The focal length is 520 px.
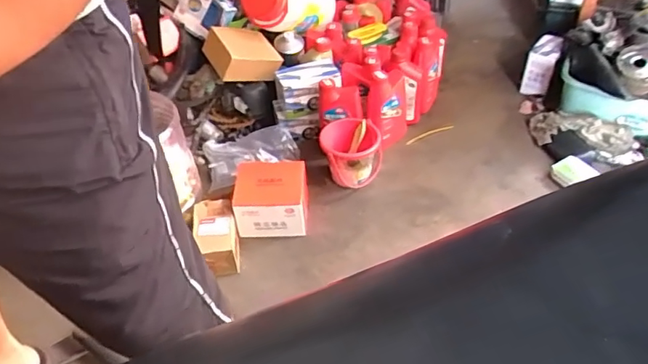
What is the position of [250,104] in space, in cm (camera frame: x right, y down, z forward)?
(-21.0, -22.2, 148.8)

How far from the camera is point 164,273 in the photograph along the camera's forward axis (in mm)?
559

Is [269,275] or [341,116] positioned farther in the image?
[341,116]

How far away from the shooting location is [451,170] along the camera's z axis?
1.337m

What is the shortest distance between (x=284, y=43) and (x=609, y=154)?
0.943 metres

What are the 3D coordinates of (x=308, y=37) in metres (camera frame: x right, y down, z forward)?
(-0.047, -0.432, 1.543)

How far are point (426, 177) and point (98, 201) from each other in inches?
40.10

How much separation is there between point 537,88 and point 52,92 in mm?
1392

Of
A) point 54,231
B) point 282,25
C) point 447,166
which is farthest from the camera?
point 282,25

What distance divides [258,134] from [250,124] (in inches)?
2.70

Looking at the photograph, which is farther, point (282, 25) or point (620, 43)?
point (282, 25)

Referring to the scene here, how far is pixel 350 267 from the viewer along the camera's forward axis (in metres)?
1.140

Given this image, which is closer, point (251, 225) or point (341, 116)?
point (251, 225)

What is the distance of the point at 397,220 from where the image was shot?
1.277 metres

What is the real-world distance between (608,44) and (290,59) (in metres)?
0.836

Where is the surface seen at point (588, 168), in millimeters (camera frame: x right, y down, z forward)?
(629, -32, 1233)

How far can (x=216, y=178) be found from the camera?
4.635ft

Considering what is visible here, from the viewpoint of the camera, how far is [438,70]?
1.561 meters

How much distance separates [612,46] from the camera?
1270mm

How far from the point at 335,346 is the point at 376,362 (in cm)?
2.7

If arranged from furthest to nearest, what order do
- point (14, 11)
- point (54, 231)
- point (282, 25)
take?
point (282, 25), point (54, 231), point (14, 11)

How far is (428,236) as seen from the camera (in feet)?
3.864

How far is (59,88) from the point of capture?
412 millimetres
